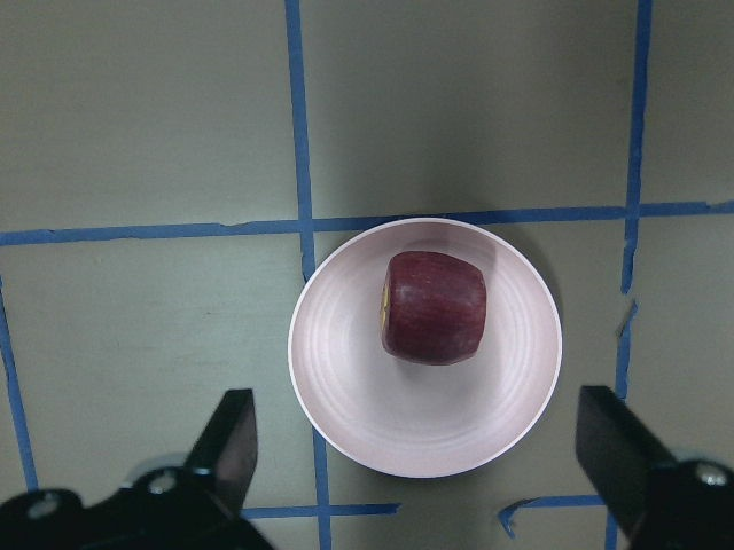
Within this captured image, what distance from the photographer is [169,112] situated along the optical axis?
0.380 m

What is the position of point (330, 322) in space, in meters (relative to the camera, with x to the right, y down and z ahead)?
(-0.034, 0.037, 0.403)

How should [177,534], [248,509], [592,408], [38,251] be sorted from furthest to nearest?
[248,509] → [38,251] → [592,408] → [177,534]

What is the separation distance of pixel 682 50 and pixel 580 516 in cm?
36.9

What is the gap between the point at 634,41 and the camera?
1.215ft

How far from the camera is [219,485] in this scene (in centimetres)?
11.3

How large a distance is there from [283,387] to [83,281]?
172mm

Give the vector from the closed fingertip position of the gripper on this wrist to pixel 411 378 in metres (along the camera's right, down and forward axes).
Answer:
(0.016, 0.044, 0.257)

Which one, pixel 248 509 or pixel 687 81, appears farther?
pixel 248 509

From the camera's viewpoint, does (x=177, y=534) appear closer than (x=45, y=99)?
Yes

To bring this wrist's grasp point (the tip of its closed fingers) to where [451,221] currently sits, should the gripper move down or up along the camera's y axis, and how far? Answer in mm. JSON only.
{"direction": "up", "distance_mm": 74}

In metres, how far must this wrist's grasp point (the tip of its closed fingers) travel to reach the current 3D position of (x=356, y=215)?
0.251

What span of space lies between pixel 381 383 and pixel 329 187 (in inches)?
6.10

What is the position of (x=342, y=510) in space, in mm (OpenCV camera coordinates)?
(-28, 198, 447)

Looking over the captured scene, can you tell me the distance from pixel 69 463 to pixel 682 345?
0.500 metres

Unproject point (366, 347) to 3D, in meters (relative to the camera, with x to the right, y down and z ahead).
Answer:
(-0.008, 0.057, 0.411)

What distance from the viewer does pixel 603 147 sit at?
385 mm

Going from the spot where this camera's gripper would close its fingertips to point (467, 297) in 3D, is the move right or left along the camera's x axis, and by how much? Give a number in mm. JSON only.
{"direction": "right", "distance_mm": 44}

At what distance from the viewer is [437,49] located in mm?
372

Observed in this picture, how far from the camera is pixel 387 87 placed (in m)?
0.377

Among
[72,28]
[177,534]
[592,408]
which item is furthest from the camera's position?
[72,28]

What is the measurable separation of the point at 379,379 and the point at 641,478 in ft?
1.028

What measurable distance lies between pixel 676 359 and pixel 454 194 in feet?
0.717

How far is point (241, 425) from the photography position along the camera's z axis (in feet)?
0.428

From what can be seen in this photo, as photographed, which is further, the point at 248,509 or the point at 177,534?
the point at 248,509

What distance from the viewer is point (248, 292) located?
1.338 feet

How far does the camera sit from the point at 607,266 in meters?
0.403
